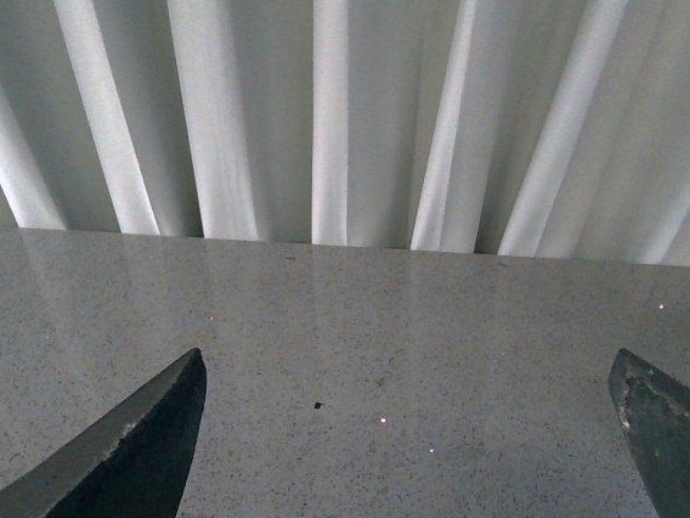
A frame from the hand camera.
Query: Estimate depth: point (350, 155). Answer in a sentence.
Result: From where the picture was taken, point (350, 155) is about 0.584 m away.
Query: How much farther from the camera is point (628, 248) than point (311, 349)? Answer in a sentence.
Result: Subtracting the depth of point (311, 349) from that of point (628, 248) gives 0.173 m.
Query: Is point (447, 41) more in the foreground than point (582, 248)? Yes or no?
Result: yes
